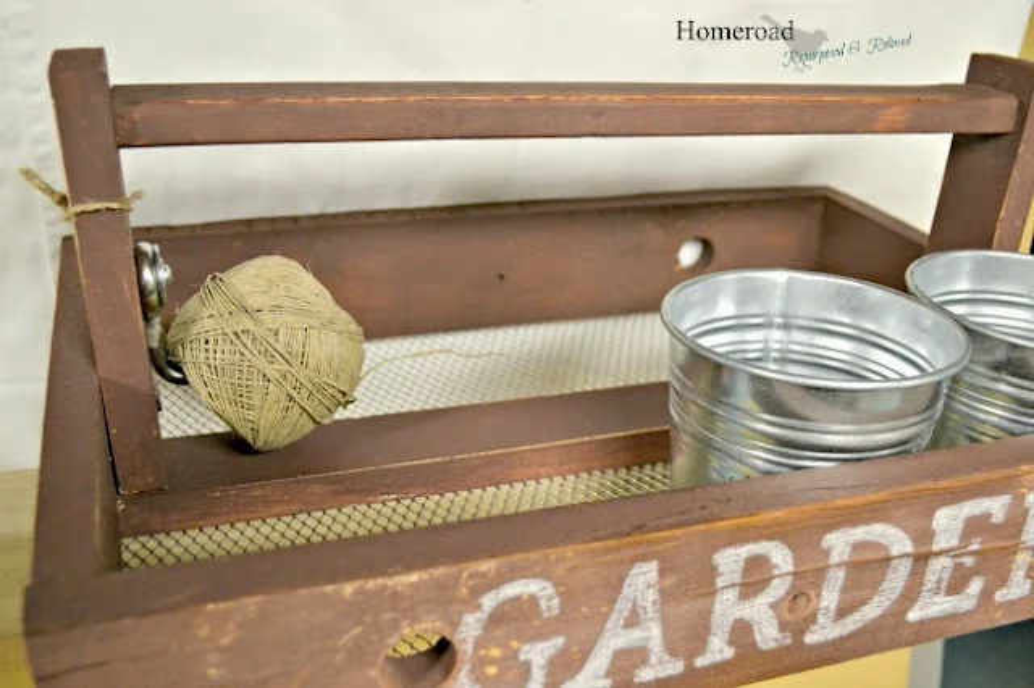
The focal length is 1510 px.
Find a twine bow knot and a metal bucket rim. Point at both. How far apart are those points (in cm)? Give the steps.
Twine bow knot: pixel (79, 207), depth ≈ 56.6 cm
Metal bucket rim: pixel (807, 378), depth ≈ 55.3 cm
Difference in the image plane ≈ 27.8 cm
Depth difference = 56.6 - 55.3 = 1.3 cm
Distance = sqrt(difference in the image plane^2 + depth difference^2) = sqrt(27.8^2 + 1.3^2) = 27.8 cm
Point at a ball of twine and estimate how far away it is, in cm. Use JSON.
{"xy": [269, 351], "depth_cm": 62.9}
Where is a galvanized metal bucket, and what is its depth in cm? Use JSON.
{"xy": [800, 373], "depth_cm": 61.9}
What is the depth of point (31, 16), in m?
0.731
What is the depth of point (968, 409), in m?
0.632
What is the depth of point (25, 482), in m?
0.806
